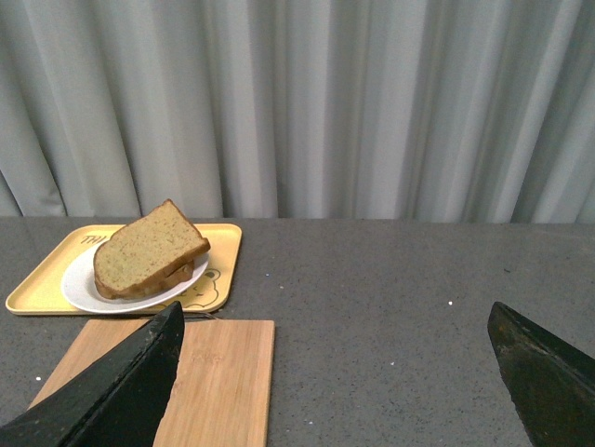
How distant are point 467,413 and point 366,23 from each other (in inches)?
22.36

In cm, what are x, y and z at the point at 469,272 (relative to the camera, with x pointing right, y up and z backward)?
(27.1, -7.0, -58.5)

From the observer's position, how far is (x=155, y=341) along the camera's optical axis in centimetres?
8.2

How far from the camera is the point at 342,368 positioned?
0.425m

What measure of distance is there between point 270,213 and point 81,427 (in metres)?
0.695

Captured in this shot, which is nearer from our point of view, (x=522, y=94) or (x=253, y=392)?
(x=253, y=392)

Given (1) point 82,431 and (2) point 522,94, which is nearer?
(1) point 82,431

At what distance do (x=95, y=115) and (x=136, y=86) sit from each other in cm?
8.7

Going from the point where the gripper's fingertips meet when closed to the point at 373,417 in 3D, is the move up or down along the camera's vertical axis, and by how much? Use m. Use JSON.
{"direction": "down", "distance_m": 0.170}

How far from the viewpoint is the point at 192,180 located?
69.5 cm

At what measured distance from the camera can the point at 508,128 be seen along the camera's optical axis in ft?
2.161

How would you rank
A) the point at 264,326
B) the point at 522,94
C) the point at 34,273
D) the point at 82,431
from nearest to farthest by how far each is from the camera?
1. the point at 82,431
2. the point at 264,326
3. the point at 34,273
4. the point at 522,94

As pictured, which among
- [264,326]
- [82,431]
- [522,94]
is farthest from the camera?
[522,94]

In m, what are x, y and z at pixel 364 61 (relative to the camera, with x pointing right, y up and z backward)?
(0.114, 0.283, -0.629)

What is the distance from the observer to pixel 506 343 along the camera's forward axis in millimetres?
92

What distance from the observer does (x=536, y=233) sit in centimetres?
68.7

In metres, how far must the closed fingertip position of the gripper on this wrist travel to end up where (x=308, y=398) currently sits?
0.334

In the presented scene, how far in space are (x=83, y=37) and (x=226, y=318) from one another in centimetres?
48.3

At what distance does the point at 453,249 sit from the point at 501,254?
0.078 metres

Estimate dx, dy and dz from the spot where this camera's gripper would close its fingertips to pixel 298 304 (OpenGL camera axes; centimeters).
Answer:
(-0.7, -8.4, -42.1)

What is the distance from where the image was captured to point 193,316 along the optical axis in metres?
0.496

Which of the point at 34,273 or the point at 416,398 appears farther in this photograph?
the point at 34,273

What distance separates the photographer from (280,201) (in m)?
0.774

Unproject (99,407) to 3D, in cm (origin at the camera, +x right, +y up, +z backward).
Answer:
(-3.5, -3.2, -6.5)

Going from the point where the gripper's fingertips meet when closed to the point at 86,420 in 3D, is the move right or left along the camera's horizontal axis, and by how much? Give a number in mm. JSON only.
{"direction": "left", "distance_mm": 43}

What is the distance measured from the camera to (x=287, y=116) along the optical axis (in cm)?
68.3

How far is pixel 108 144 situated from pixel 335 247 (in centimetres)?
44.4
